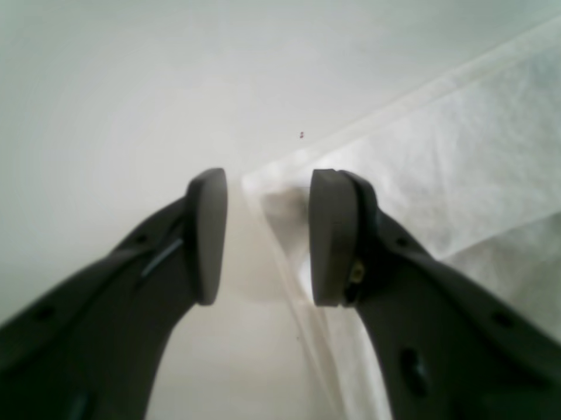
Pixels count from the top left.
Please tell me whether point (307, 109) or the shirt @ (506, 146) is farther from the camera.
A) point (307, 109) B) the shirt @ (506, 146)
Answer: A
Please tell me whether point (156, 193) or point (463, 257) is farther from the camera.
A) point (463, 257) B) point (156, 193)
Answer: B
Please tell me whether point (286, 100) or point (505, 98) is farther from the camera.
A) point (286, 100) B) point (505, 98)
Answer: A
